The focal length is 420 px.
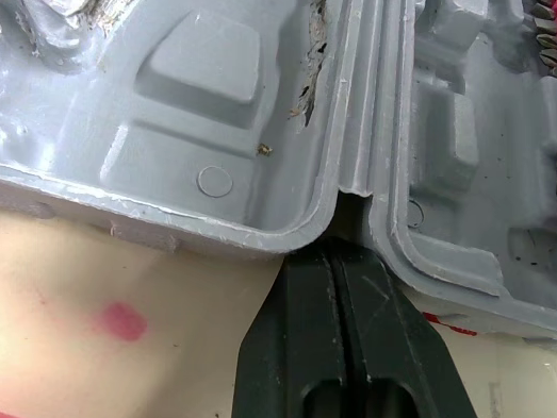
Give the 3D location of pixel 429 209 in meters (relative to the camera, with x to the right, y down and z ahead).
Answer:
(0.039, 0.000, 0.108)

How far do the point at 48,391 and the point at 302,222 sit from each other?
0.176 ft

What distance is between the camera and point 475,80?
0.13 metres

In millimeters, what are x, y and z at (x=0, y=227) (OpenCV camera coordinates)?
(-53, 3, 81)

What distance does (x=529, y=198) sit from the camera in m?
0.11

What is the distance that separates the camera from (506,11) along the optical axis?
149mm

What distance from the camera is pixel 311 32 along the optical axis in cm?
11.8

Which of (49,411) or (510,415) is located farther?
(510,415)

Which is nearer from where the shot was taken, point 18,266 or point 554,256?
point 18,266

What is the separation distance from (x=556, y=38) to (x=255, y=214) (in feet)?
0.40

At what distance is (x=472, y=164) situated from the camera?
0.352ft

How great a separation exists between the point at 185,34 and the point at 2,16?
40 millimetres

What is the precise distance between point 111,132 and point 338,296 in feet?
0.20

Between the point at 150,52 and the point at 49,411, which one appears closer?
the point at 49,411

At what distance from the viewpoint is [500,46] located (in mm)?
143

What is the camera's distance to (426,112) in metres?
0.12

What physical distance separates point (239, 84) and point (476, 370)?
0.09 m

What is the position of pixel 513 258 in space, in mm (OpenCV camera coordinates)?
(60, 13, 106)

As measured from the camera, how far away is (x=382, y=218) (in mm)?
81

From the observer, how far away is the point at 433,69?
12.9 cm

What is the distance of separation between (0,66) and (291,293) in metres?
0.08
